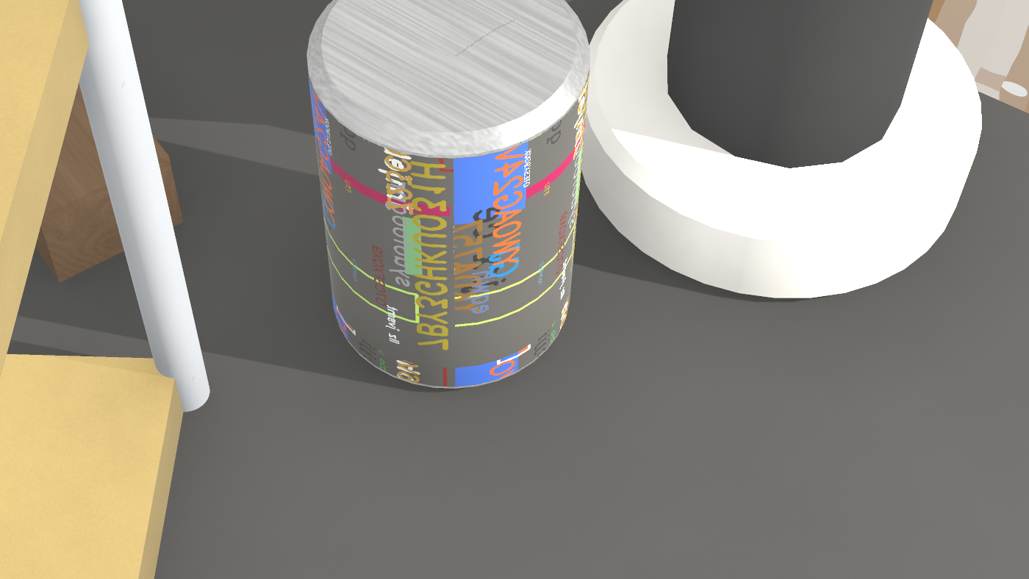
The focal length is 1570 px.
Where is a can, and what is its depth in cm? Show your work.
Pixel: (450, 178)
Endpoints: (321, 194), (578, 194)
Span in the image = 578 − 321 = 257 px
Real span ≈ 7.1 cm
Depth = focal length × real span / span in the image = 1570 × 7.1 / 257 = 43.4 cm
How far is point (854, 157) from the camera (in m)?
0.489
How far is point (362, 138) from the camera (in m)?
0.393
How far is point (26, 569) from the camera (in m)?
0.415
